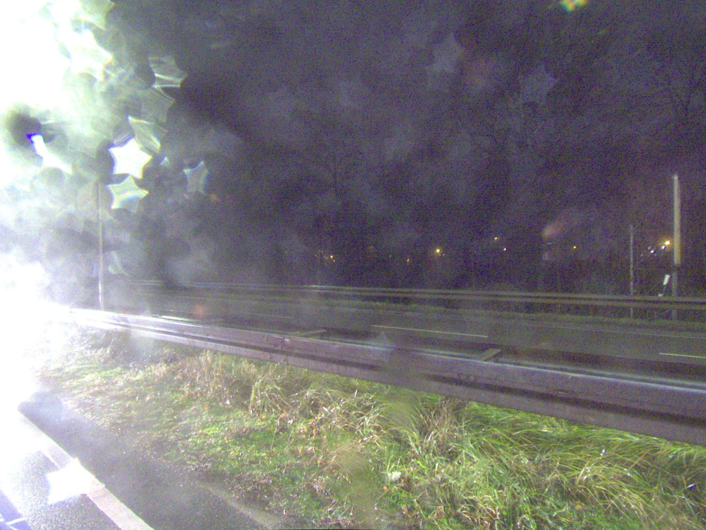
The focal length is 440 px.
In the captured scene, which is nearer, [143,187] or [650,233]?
[650,233]

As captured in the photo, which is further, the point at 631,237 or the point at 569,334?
the point at 631,237

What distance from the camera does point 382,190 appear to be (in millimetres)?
36797

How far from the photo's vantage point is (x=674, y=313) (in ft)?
40.8

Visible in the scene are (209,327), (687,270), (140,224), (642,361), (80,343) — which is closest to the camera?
(209,327)

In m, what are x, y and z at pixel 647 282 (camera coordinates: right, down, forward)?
(8.07, 0.46, 12.55)

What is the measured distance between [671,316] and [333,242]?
3624cm

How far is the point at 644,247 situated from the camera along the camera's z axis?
14.7 m

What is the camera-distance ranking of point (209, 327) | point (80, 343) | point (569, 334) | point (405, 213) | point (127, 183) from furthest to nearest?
point (127, 183) → point (405, 213) → point (569, 334) → point (80, 343) → point (209, 327)

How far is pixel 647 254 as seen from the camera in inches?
483

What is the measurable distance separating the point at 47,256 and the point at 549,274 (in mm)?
61801

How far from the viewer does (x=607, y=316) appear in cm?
1275

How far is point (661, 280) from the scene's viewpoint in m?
12.3

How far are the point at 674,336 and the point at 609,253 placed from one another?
198 inches

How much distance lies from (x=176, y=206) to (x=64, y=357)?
6008 cm

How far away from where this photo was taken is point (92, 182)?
7.84 m

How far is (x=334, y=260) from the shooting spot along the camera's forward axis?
4714 centimetres

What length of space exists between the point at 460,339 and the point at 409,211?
2599cm

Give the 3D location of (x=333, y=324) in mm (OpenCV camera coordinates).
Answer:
(-536, 1540, 11684)

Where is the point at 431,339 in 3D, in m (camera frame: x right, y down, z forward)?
(1.59, 1.46, 9.06)

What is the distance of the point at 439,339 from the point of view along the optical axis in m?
8.86

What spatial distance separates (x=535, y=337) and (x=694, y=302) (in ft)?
15.2

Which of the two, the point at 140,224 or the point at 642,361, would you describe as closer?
the point at 642,361
